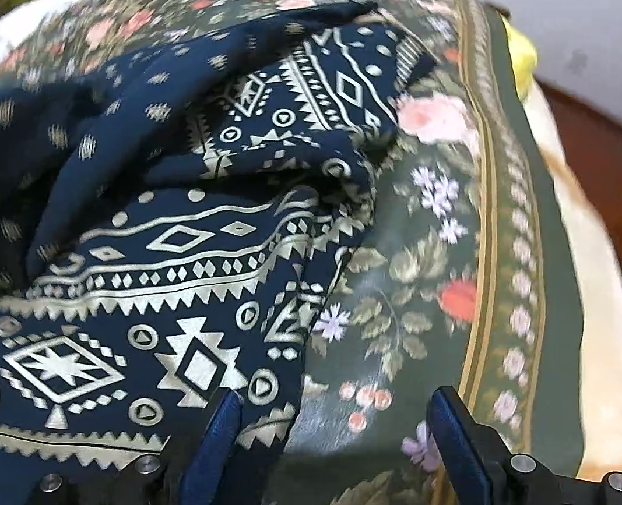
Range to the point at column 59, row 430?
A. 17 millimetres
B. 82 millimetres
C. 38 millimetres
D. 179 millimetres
B
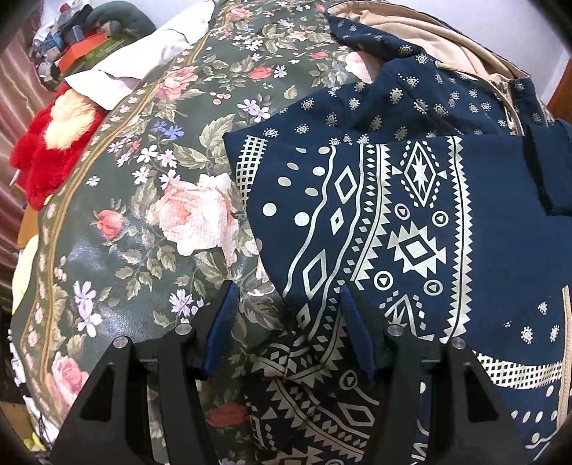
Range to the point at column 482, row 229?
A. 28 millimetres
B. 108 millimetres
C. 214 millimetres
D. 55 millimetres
B
